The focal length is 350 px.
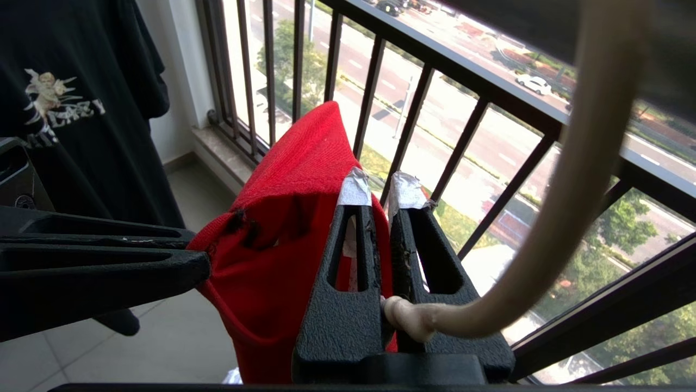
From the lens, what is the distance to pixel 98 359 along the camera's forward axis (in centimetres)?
124.3

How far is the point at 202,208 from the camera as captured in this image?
1668mm

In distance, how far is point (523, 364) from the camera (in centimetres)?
97.1

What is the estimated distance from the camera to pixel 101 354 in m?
1.253

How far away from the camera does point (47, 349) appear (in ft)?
4.083

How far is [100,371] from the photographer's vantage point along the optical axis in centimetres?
122.2

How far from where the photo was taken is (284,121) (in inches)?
53.95

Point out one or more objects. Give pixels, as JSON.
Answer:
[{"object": "black printed T-shirt", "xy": [70, 108]}, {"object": "whitish wire hanger", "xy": [571, 190]}]
